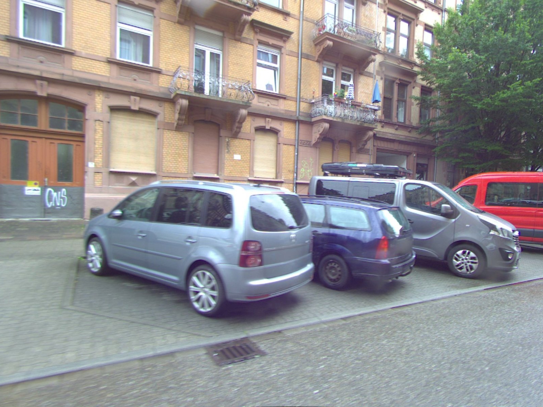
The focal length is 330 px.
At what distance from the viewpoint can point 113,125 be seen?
1255cm

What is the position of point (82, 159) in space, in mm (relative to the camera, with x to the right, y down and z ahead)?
(-6641, -1482, 12261)

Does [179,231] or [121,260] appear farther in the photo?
[121,260]

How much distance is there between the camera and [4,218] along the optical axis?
35.4ft

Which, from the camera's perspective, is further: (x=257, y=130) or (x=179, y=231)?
(x=257, y=130)

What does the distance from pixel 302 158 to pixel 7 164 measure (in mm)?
11021

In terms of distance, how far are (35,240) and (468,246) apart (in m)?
9.62

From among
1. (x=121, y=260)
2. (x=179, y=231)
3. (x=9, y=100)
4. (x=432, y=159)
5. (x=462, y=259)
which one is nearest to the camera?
(x=179, y=231)

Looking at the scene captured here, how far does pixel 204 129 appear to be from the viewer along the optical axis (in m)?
14.1

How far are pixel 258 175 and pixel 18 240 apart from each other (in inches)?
359

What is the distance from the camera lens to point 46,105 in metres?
11.8

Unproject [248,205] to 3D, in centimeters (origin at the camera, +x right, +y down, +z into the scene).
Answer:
(-27, 3, 407)

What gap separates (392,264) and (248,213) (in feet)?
8.55

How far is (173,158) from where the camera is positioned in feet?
43.9

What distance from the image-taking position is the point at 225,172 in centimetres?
1435

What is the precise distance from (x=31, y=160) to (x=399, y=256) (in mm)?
12017

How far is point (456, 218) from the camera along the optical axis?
667cm

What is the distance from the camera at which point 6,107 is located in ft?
43.6

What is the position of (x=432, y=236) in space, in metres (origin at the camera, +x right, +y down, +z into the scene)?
(3.46, 0.69, 6.95)

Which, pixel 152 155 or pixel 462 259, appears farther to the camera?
pixel 152 155

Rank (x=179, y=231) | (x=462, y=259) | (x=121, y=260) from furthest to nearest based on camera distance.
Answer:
(x=462, y=259)
(x=121, y=260)
(x=179, y=231)

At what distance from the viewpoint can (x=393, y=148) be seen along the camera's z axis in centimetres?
1894

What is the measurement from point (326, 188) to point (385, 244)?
3570mm
